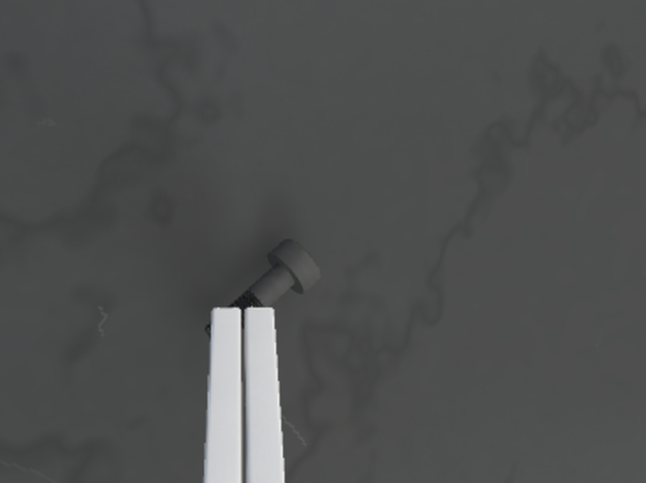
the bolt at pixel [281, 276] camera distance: 14.3 centimeters
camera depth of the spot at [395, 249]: 16.9 centimeters
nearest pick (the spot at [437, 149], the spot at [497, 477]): the spot at [437, 149]
